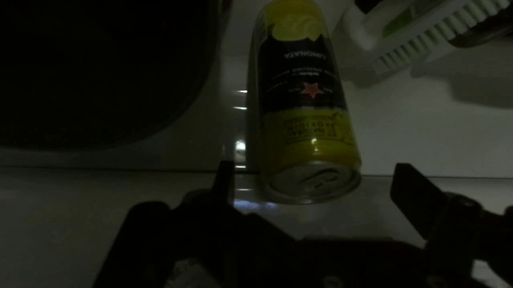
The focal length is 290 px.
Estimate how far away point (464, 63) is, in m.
0.29
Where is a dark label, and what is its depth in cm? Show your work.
Location: (298, 75)
Edge pixels: (258, 75), (336, 69)
Size in pixels = √((336 − 258)² + (75 − 69)²) = 78 px
True size ≈ 4.8 cm
Distance = focal length × true size / size in pixels = 290 × 4.8 / 78 = 17.8 cm
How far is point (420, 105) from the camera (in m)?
0.30
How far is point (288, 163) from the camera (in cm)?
14.5
